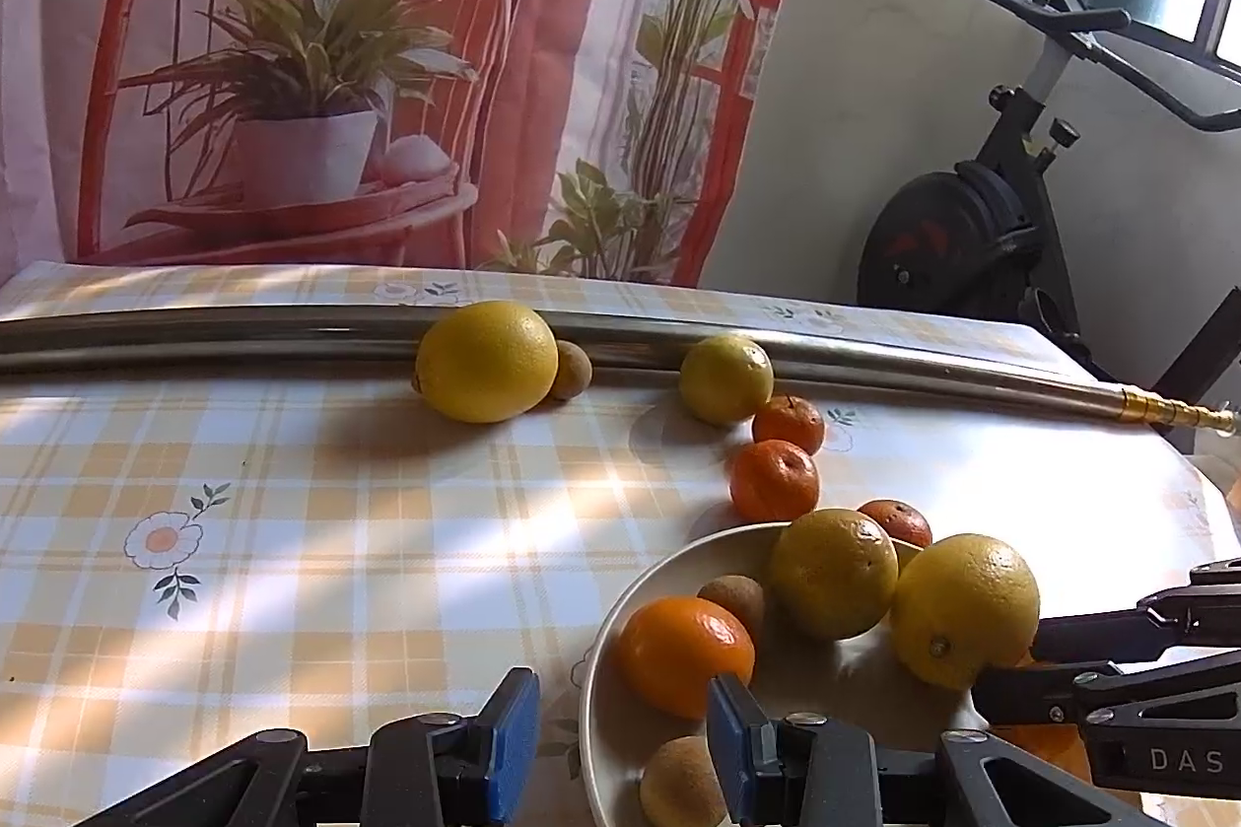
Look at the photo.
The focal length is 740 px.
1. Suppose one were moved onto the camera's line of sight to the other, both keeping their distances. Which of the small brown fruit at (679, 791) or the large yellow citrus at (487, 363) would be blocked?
The large yellow citrus
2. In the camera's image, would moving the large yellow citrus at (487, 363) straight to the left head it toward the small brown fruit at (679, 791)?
No
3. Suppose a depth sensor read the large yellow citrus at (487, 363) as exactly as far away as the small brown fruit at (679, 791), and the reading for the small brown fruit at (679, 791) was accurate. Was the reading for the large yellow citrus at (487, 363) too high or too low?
Too low
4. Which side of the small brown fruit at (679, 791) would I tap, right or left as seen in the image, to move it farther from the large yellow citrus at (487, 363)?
Left
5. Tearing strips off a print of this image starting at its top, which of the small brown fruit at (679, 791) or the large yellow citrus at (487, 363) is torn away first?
The large yellow citrus
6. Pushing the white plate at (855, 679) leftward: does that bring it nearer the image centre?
Yes
